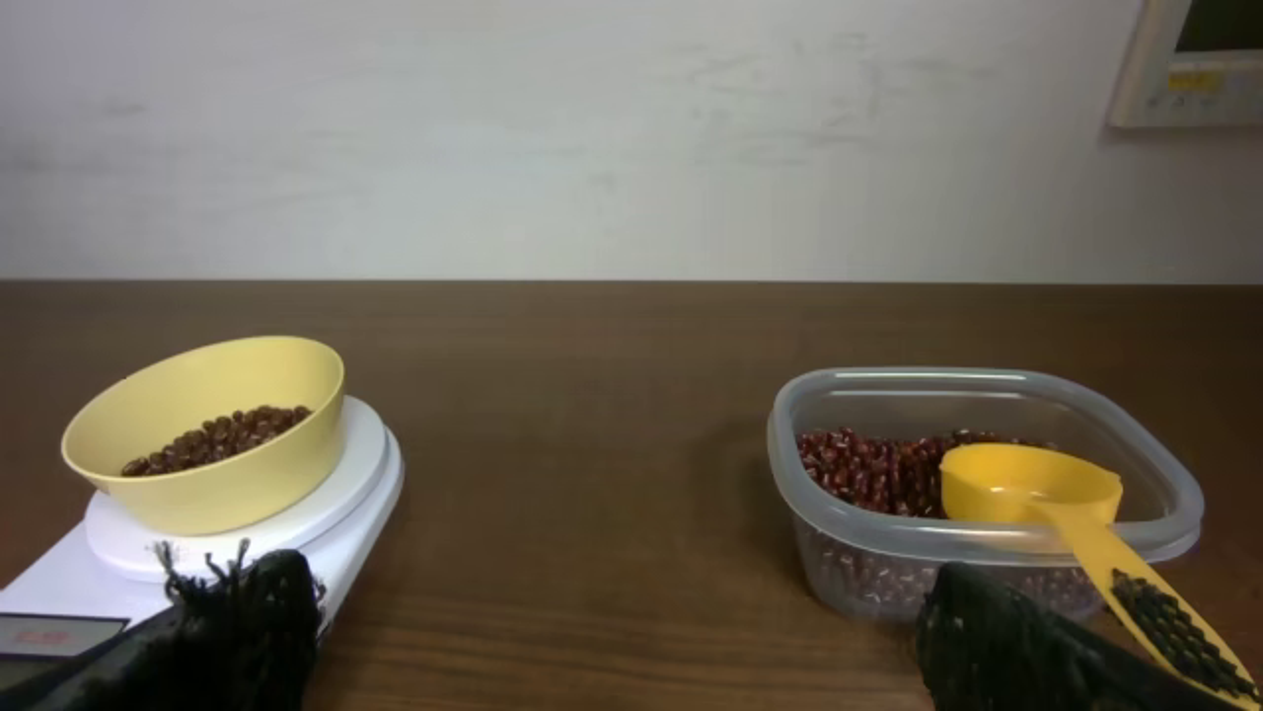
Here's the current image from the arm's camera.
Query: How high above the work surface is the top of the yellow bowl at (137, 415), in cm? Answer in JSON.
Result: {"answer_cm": 8.3}
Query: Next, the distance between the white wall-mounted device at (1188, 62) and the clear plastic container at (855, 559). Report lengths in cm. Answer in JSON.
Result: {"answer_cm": 51.1}
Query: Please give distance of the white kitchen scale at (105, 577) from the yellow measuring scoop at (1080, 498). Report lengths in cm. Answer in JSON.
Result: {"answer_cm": 42.9}
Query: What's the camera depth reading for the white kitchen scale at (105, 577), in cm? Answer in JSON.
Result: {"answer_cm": 29.2}
